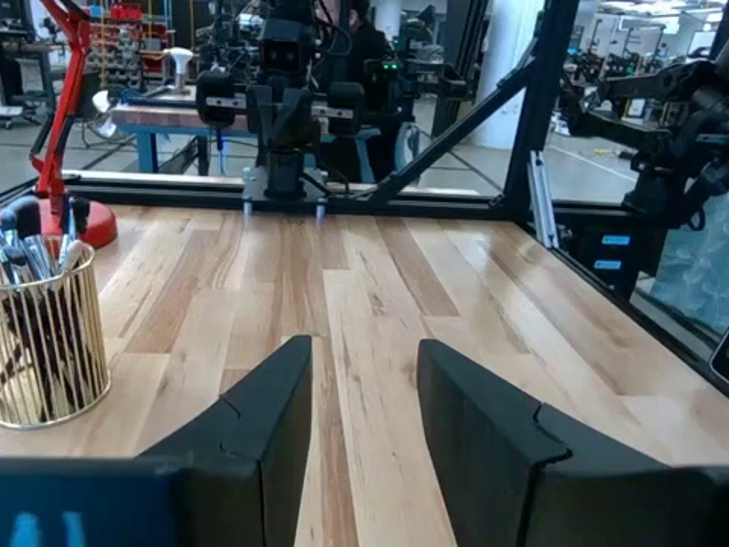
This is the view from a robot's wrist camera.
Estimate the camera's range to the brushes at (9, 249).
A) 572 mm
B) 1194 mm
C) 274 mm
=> C
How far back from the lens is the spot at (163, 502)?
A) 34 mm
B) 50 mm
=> A
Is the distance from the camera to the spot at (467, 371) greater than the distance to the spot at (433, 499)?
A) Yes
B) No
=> B
